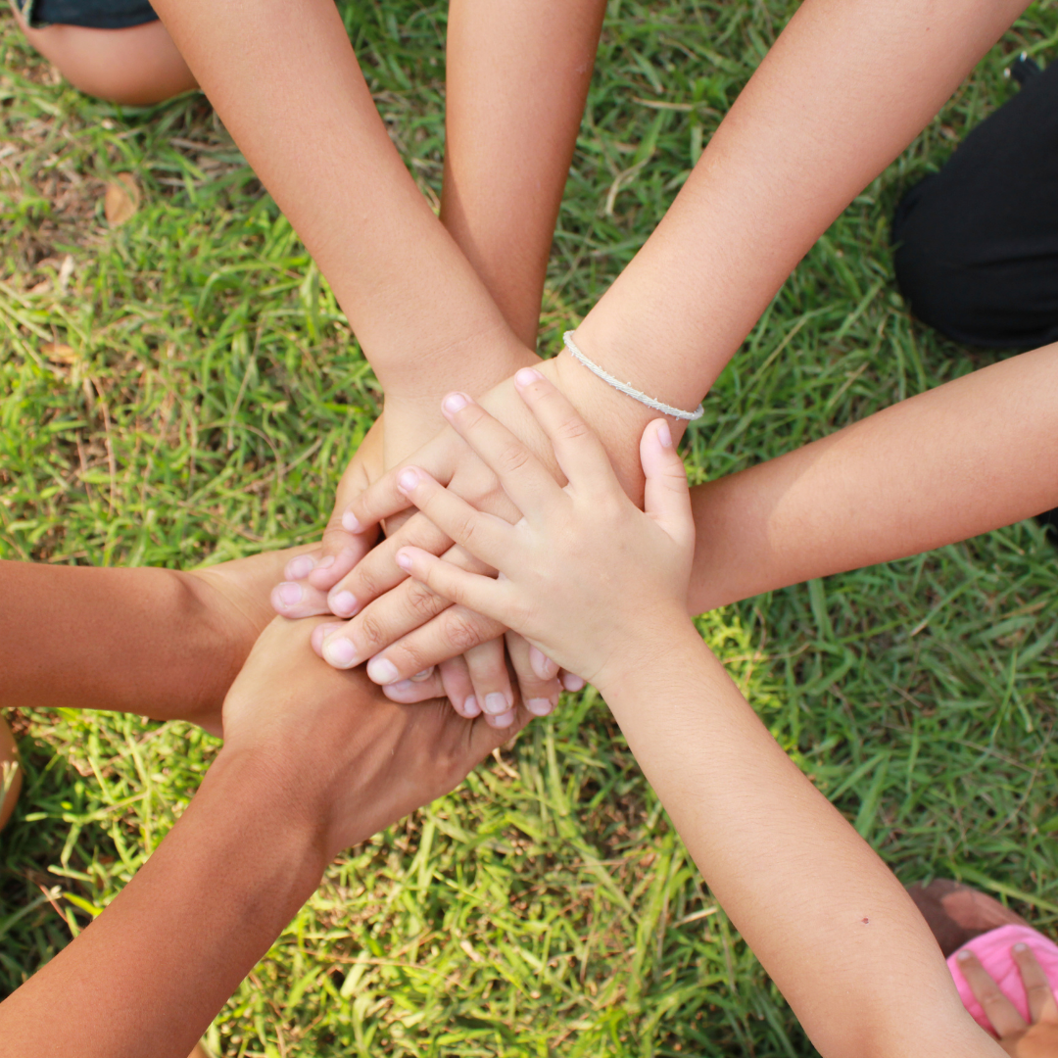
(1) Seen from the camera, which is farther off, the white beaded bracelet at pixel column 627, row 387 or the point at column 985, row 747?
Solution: My answer is the point at column 985, row 747.
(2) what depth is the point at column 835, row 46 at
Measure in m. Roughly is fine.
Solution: I'd say 0.45m.
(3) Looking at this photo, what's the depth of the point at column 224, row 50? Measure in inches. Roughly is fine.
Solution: About 18in from the camera.
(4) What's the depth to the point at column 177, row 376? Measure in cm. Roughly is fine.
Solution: I'd say 62cm.
